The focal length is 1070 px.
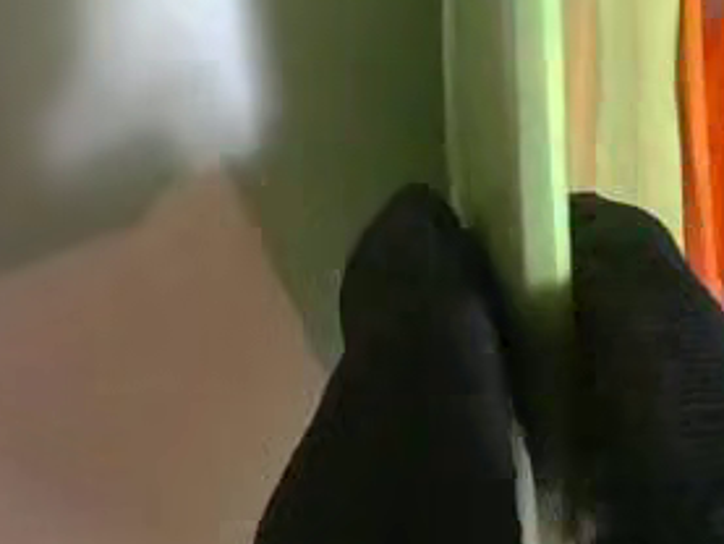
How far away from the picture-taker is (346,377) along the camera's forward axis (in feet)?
0.230

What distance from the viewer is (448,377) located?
0.068 m

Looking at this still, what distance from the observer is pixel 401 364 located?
0.069 metres

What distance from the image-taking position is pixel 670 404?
0.214 feet

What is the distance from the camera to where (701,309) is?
72mm

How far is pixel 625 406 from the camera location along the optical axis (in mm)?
67

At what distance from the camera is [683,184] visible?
308 millimetres

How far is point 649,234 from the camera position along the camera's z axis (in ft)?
0.256

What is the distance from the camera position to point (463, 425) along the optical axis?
0.065 m
